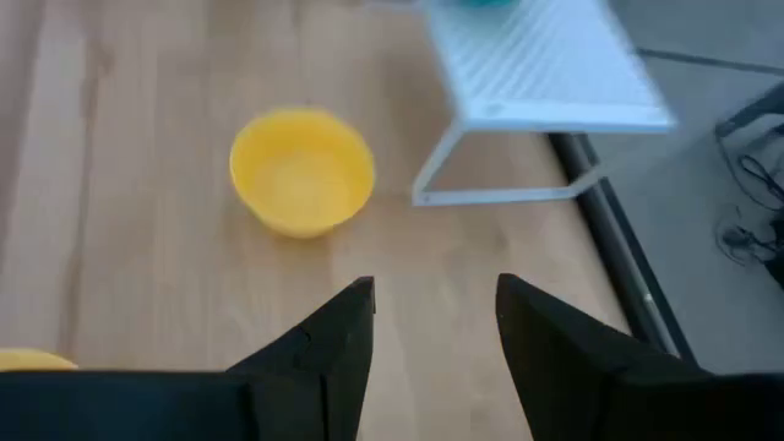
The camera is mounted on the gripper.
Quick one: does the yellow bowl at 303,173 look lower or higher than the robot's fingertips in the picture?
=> The yellow bowl at 303,173 is higher in the picture.
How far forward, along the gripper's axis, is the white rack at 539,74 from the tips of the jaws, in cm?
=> 25.7 cm along the approach axis.
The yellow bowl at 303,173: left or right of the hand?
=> Left for the yellow bowl at 303,173.
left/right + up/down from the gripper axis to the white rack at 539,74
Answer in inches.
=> You'd move 4.3 in right and 2.2 in up.
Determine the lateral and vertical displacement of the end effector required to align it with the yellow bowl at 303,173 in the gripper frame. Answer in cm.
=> It's 9.7 cm left and 3.1 cm down.
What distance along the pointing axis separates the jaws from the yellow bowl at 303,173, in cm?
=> 27.0 cm more.
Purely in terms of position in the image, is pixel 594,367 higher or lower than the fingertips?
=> Pixel 594,367 is lower in the image.
